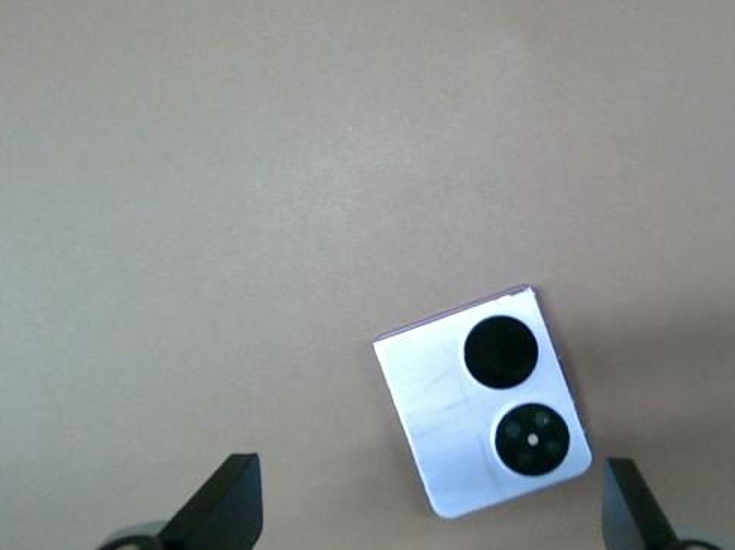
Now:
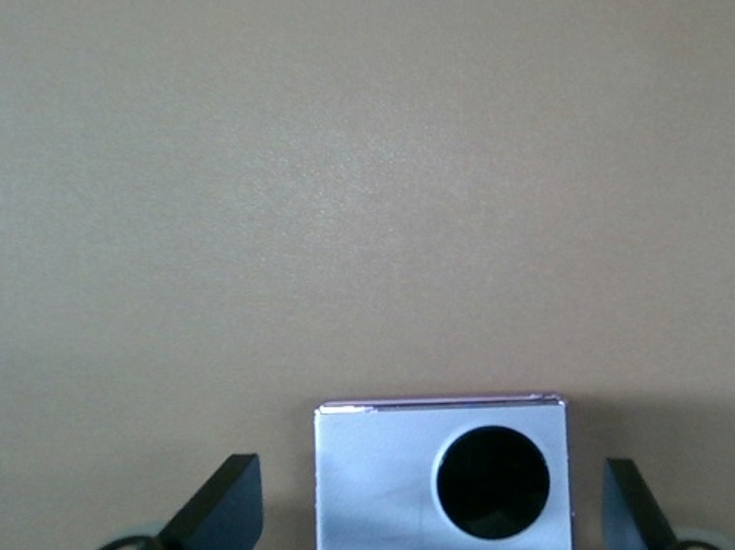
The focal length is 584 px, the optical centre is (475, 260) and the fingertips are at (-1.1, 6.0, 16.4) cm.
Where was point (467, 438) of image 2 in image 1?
[476, 329]
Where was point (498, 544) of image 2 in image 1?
[516, 389]
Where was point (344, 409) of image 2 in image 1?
[391, 336]
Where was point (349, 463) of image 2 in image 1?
[406, 369]
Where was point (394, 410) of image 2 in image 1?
[423, 326]
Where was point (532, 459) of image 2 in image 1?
[521, 329]
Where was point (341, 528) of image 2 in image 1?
[415, 410]
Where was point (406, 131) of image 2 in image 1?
[372, 142]
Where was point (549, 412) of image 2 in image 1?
[523, 298]
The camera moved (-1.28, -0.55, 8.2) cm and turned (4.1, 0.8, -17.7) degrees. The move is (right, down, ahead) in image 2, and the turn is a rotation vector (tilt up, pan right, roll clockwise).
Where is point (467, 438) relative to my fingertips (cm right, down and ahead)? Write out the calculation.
In image 1: (476, 329)
Lens distortion: small
With the camera's turn undone = (476, 329) rotated by (-4.1, -0.8, 17.7) degrees = (440, 367)
Shift in y = 367 - 438 = -71 px
Pixels from centre = 367 - 260 = 107 px
Depth = (focal length × move down - pixels from centre × move ahead) / shift = (584 × (-0.55) - 107 × 8.2) / (-71) = (-321.2 - 877.4) / (-71) = -1198.6 / (-71) = 16.9 cm
Right of the camera = (x - centre x) × depth / focal length = (467 - 475) × 16.9 / 584 = -0.2 cm
Down from the camera = (y - centre y) × depth / focal length = (438 - 260) × 16.9 / 584 = 5.2 cm
From the fingertips = (right, down, depth) - fingertips = (-0.2, 5.2, 16.9) - (-1.1, 6.0, 16.4) = (0.9, -0.8, 0.5) cm
Between the fingers? maybe
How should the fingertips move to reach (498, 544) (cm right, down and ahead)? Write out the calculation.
In image 1: (516, 389)
Lens distortion: small
With the camera's turn undone = (516, 389) rotated by (-4.1, -0.8, 17.7) degrees = (460, 438)
Shift in y = 438 - 544 = -106 px
Pixels from centre = 438 - 260 = 178 px
Depth = (focal length × move down - pixels from centre × move ahead) / shift = (584 × (-0.55) - 178 × 8.2) / (-106) = (-321.2 - 1459.6) / (-106) = -1780.8 / (-106) = 16.8 cm
Right of the camera = (x - centre x) × depth / focal length = (498 - 475) × 16.8 / 584 = 0.7 cm
Down from the camera = (y - centre y) × depth / focal length = (544 - 260) × 16.8 / 584 = 8.2 cm
From the fingertips = (right, down, depth) - fingertips = (0.7, 8.2, 16.8) - (-1.1, 6.0, 16.4) = (1.8, 2.2, 0.4) cm
Between the fingers? no
